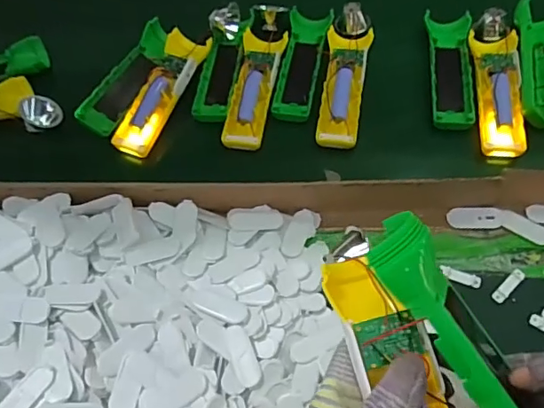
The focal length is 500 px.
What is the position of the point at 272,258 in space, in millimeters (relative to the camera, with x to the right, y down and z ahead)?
(1, 48, 447)

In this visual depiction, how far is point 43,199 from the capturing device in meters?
0.48

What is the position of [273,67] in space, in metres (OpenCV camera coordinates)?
(0.002, -0.155, 0.575)

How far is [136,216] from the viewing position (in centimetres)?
46.0

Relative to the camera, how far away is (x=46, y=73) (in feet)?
2.04

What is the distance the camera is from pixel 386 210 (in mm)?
466

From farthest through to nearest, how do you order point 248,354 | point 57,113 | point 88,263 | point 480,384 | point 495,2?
point 495,2, point 57,113, point 88,263, point 248,354, point 480,384

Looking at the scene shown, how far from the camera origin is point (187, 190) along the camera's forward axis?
47.2cm

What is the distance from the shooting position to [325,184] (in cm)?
46.2

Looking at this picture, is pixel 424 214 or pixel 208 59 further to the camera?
pixel 208 59

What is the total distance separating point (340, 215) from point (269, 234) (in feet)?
0.23

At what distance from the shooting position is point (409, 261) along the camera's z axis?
0.25 meters

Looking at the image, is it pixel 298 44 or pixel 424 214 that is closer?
pixel 424 214

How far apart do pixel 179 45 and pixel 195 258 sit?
0.932 ft

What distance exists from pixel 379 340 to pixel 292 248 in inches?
7.48

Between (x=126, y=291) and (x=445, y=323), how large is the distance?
0.27 metres

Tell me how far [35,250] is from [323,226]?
10.07 inches

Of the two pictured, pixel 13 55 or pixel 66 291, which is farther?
pixel 13 55

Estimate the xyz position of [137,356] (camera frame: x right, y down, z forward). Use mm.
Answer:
(-103, 118, 391)

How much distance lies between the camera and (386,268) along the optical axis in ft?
0.82

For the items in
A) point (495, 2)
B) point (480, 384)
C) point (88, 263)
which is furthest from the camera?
point (495, 2)

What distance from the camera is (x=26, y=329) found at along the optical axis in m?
0.40

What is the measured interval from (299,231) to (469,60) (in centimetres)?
29.1
